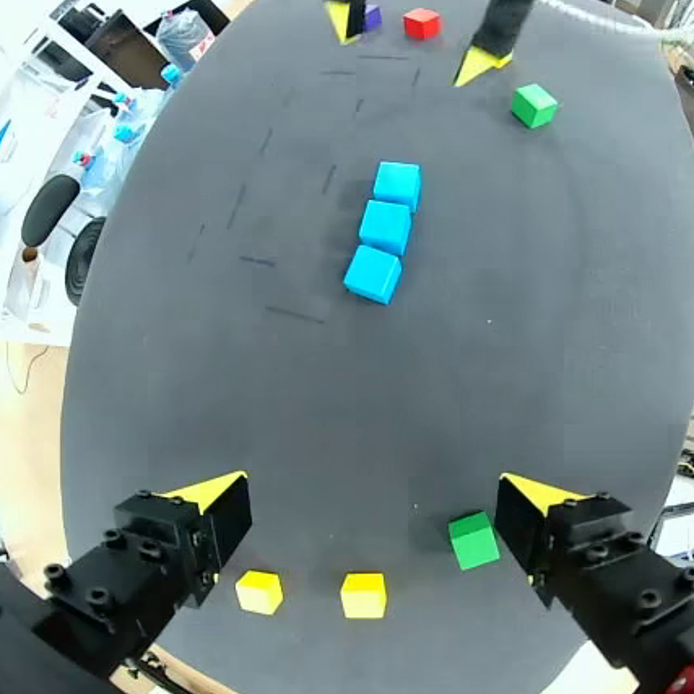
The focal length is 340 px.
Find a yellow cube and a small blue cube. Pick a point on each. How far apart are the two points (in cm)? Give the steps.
Yellow cube: pixel (364, 597), depth: about 21.3 cm
Small blue cube: pixel (373, 277), depth: about 23.1 cm
Offset across the image: about 23.8 cm
Depth offset = 23.1 - 21.3 = 1.8 cm
Straight-line distance = sqrt(offset across the image^2 + depth offset^2) = sqrt(23.8^2 + 1.8^2) = 23.9 cm
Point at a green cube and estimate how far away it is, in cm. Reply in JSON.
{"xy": [535, 106], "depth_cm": 21.5}
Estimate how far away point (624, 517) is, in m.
0.061
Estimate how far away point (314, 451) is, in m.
0.259
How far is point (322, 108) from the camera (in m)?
0.278
